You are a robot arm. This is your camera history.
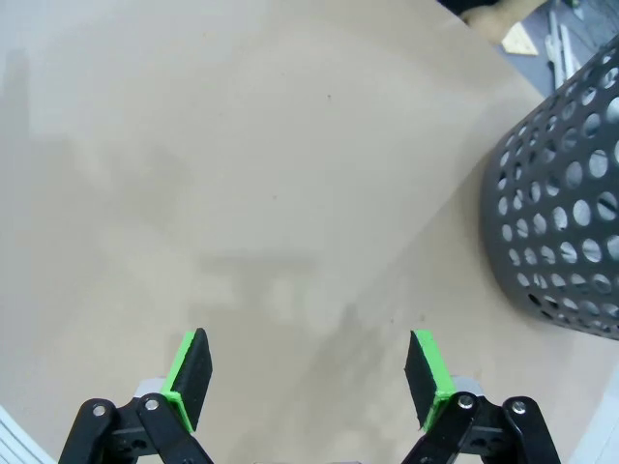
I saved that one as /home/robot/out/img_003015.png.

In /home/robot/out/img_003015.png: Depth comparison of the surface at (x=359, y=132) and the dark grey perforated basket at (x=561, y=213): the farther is the surface at (x=359, y=132).
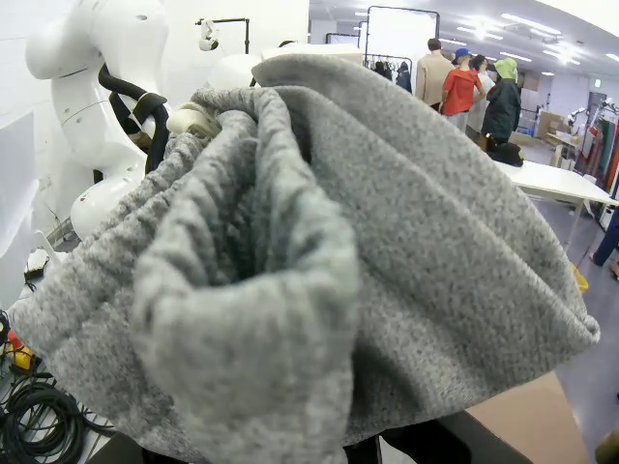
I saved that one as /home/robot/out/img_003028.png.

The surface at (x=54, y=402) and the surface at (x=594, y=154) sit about 5253 mm from each other.
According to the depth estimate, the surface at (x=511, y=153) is 1811 mm from the camera.
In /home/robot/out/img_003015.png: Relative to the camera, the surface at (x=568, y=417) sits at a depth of 288 mm.
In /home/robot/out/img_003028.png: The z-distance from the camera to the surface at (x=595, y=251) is 2616 mm.
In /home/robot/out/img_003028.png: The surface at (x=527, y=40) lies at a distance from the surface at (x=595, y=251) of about 3706 mm.
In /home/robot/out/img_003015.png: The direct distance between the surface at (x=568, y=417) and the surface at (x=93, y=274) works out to 496 mm.
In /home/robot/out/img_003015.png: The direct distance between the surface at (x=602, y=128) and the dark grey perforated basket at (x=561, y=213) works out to 62 mm.
